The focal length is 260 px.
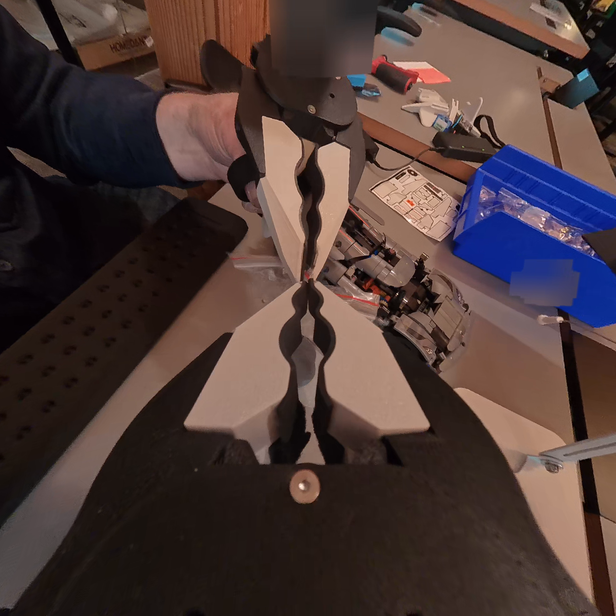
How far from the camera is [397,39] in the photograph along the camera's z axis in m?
0.840

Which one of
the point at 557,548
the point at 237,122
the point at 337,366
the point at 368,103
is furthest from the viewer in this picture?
the point at 368,103

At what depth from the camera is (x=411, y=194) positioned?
0.501 meters

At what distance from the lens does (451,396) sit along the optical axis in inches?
2.83

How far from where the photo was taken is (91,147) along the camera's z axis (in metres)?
0.286

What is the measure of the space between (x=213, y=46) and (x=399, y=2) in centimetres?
133.3

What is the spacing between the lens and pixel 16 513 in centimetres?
19.7

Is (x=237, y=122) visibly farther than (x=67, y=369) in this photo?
No

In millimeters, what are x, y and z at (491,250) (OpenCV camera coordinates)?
(286, -89, 403)

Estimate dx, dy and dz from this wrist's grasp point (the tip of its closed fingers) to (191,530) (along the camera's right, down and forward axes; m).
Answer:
(-0.020, 0.053, -0.109)

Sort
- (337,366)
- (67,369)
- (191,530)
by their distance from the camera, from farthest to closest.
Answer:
(67,369), (337,366), (191,530)

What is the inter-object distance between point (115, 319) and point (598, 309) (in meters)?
0.656

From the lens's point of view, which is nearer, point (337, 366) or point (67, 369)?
point (337, 366)

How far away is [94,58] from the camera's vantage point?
150.3cm

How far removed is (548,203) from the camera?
1.591ft

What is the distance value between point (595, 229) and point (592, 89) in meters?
0.798

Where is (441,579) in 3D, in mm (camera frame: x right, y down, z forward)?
(20, 41, 39)

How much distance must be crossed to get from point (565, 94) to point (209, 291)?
1452 millimetres

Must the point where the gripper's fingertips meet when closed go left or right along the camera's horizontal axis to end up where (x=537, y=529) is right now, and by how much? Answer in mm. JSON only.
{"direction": "right", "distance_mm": 42}

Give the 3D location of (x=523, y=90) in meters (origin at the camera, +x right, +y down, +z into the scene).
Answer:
(0.720, -0.727, 0.863)

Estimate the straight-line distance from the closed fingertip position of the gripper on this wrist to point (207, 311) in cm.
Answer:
19.5

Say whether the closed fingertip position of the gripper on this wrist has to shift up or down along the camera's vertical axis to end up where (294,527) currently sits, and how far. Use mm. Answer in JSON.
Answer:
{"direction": "down", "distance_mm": 52}

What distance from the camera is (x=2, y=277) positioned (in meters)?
0.245

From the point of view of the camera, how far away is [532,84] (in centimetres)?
91.8

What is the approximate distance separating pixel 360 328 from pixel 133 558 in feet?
0.264

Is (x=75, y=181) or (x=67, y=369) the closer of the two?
(x=67, y=369)

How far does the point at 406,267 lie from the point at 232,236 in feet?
0.744
